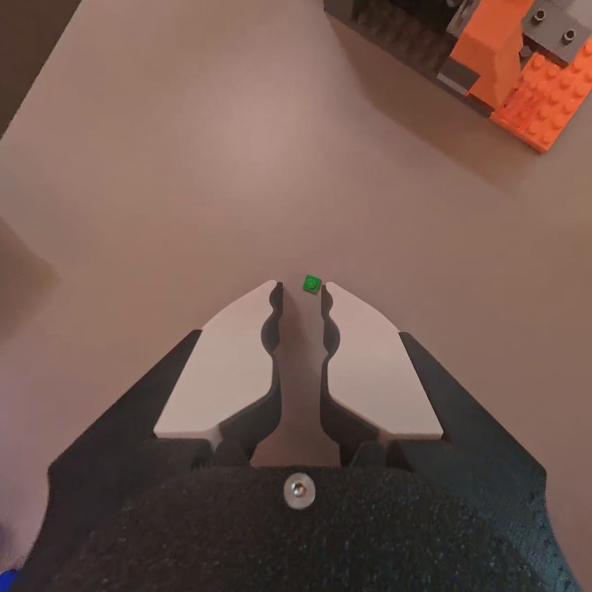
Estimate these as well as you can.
1. I'm trying to tell which is farther from the camera, the point at (x=150, y=241) or the point at (x=339, y=588).
The point at (x=150, y=241) is the farther one.
2. From the point at (x=586, y=547), how far is the point at (x=339, y=588)?
Roughly 22.1 cm.
3. Kindly provide the distance between the point at (x=426, y=77) and the point at (x=398, y=87).
Estimated: 1.4 cm.
4. Depth of the point at (x=426, y=77) from the viewer?
Its depth is about 13.5 cm.
5. Using depth, how far is the point at (x=150, y=241) from the point at (x=432, y=277)?
Around 15.5 cm.
6. How far is the point at (x=432, y=277) from where the picture was taken?
Somewhere near 14.3 cm.
